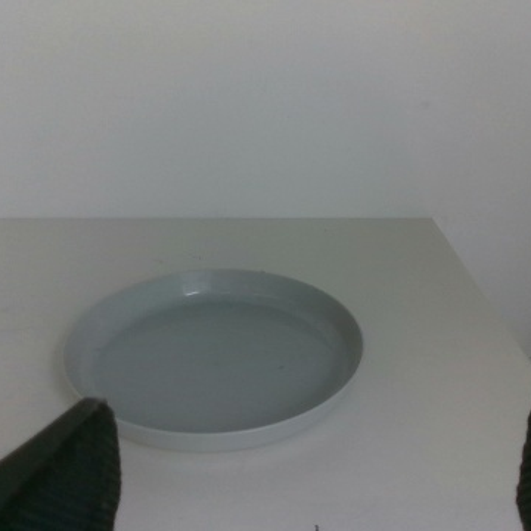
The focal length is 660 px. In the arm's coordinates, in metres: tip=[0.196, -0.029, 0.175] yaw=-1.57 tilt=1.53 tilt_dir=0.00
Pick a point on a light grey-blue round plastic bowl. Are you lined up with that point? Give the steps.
Light grey-blue round plastic bowl: pixel (216, 353)
Spot straight below the gripper: below the image
Gap right in the image ≈ -0.057 m
Gap up in the image ≈ 0.286 m
Image right, in the arm's axes = (cos(yaw), sin(yaw)) = (cos(-1.57), sin(-1.57)) = (0.001, -1.000)
Image up, in the arm's axes = (-sin(yaw), cos(yaw)) = (1.000, 0.001)
Move = gap right * image right + gap up * image up = -0.057 * (0.001, -1.000) + 0.286 * (1.000, 0.001) = (0.286, 0.057) m
New position = tip + move = (0.196, -0.029) + (0.286, 0.057) = (0.482, 0.028) m
Distance to move = sqrt(0.286^2 + 0.057^2) = 0.292 m
Lined up (within 0.02 m)? 0.292 >= 0.02, so no
